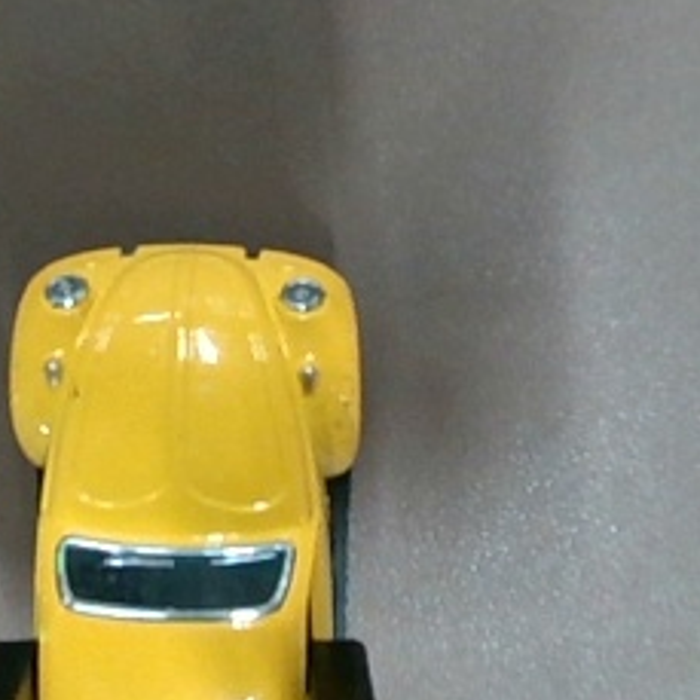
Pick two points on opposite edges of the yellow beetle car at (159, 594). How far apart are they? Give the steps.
True size ~ 3.7 cm
Endpoints: (35, 594), (334, 594)
Size in the image = 334 - 35 = 299 px
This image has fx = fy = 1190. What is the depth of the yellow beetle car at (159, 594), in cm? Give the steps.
Depth = focal length * true size / size in the image = 1190 * 3.7 / 299 = 14.7 cm
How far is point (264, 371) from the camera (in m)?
0.144
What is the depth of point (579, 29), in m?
0.154
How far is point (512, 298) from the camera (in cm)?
16.2
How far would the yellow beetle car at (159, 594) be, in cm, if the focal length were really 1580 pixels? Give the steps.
Depth = focal length * true size / size in the image = 1580 * 3.7 / 299 = 19.6 cm
